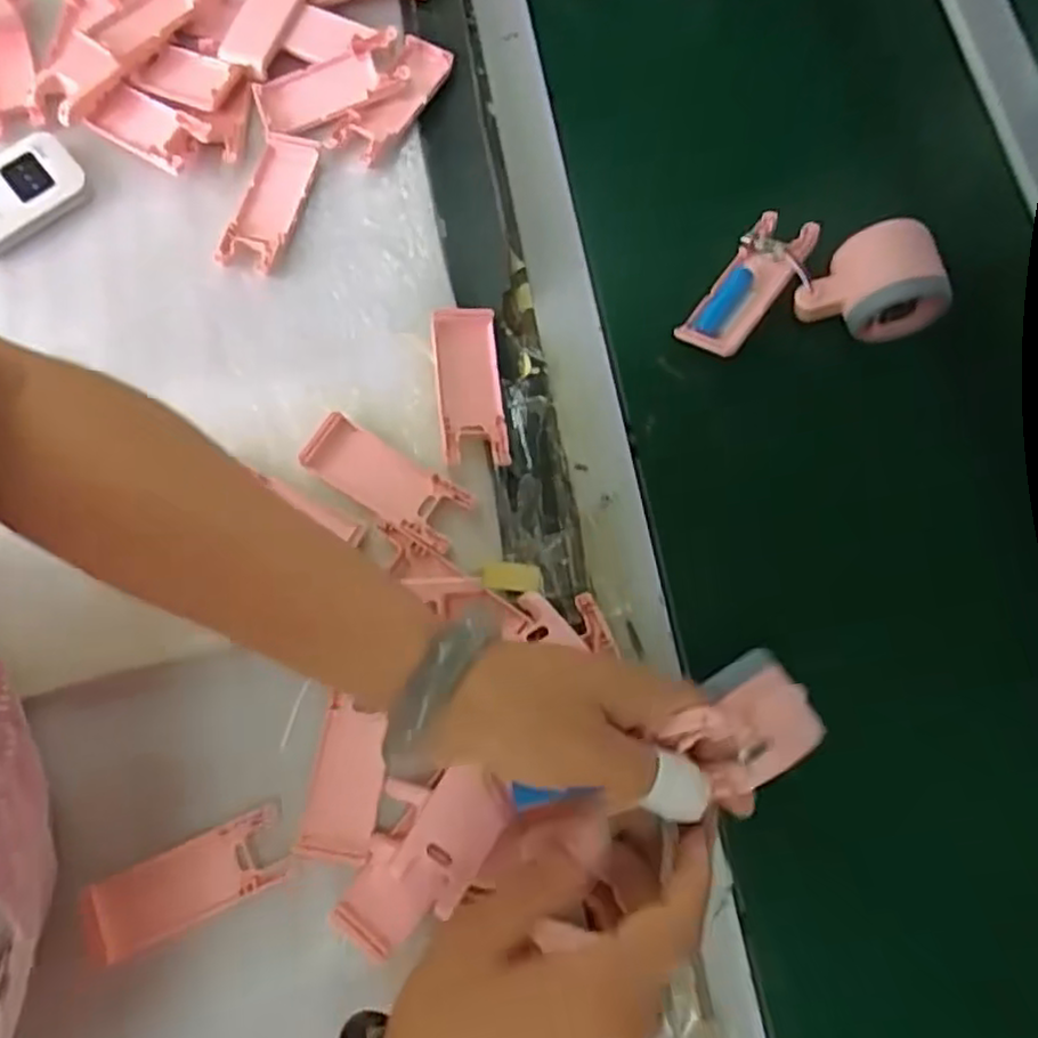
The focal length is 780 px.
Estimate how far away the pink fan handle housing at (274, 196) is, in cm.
52.0
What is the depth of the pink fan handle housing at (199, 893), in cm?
40.4
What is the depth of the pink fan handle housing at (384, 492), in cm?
45.3
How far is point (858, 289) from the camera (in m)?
0.451
